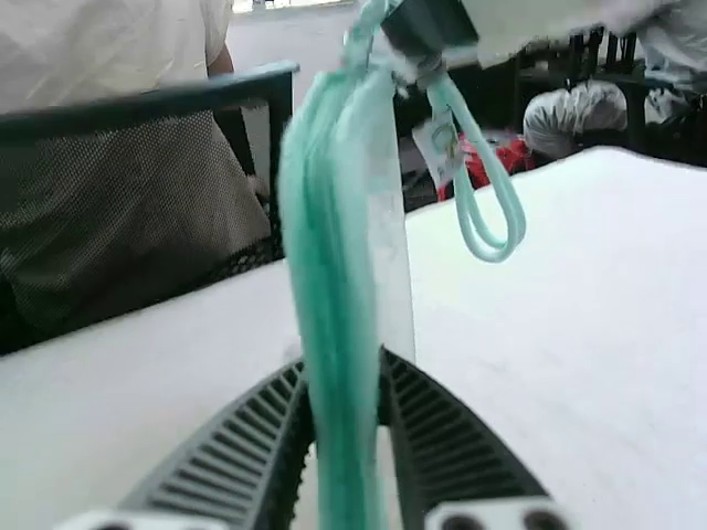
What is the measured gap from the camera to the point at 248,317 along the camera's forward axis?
1.437 feet

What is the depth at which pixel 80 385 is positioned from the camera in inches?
15.93

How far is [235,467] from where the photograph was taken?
9.1 centimetres

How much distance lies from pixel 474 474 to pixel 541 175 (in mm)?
528

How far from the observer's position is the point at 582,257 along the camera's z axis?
1.382ft

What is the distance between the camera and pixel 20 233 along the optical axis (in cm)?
50.9

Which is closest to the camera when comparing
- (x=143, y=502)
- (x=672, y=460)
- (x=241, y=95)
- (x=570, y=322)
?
(x=143, y=502)

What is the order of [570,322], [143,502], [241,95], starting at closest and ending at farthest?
[143,502] → [570,322] → [241,95]

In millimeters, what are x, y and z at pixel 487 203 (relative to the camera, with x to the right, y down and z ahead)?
(148, -72, 556)

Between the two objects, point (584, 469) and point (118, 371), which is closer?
point (584, 469)

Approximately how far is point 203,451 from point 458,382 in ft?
0.863

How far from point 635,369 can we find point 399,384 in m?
0.262

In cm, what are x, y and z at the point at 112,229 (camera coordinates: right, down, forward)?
(-26.6, -4.3, 55.0)

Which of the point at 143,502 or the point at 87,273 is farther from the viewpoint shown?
the point at 87,273

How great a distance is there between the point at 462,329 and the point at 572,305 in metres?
0.084

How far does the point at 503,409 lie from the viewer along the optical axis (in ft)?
1.018

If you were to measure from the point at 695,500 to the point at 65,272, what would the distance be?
0.583 metres

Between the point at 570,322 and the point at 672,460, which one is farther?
the point at 570,322

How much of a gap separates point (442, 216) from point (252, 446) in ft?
1.477

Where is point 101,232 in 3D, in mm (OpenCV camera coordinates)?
(-276, -39, 546)

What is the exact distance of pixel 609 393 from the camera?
30.4 centimetres

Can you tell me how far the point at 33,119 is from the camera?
0.459m

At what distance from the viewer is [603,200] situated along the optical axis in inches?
19.33
